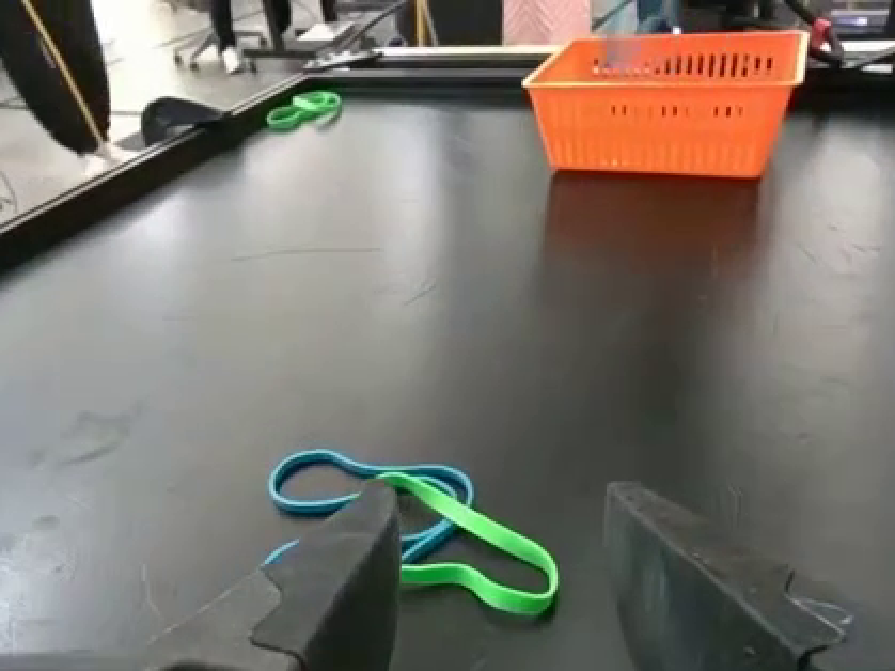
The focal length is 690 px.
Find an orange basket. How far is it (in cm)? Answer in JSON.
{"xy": [656, 103], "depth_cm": 37.9}
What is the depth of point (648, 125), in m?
0.39
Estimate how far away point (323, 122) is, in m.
0.59
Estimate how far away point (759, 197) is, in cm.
37.6
